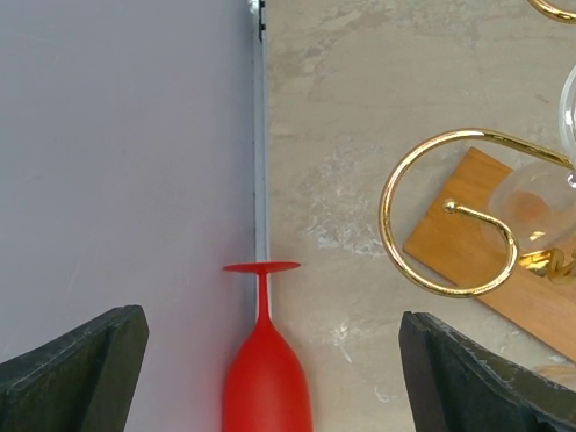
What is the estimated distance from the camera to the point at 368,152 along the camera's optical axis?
519mm

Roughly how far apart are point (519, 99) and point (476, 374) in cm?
47.2

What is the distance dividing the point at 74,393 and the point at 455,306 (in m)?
0.430

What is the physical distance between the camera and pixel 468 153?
476 millimetres

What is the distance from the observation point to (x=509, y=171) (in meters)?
0.463

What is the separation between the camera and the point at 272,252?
1.723 ft

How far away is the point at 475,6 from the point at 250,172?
294mm

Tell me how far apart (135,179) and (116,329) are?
9.03 inches

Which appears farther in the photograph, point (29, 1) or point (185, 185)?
point (185, 185)

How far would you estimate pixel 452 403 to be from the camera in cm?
9.9

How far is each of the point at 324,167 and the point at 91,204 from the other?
0.285 meters

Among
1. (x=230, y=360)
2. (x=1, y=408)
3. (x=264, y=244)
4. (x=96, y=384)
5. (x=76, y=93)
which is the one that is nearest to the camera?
(x=1, y=408)

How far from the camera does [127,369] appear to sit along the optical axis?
0.132 meters

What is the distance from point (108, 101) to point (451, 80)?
35.1 centimetres

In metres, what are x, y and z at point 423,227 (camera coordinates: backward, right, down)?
(-0.476, 0.130, 0.011)

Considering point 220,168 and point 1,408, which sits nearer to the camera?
point 1,408

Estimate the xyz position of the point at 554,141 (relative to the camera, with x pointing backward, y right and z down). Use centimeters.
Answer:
(-47.9, 25.9, -7.3)

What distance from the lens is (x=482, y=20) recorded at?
0.516m

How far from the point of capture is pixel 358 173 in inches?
20.40

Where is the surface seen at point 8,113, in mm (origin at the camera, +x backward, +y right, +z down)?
(-231, -129, -47)

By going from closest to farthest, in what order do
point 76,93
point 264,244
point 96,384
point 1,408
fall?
point 1,408 → point 96,384 → point 76,93 → point 264,244

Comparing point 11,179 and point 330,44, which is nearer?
point 11,179

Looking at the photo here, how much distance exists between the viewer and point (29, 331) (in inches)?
9.29
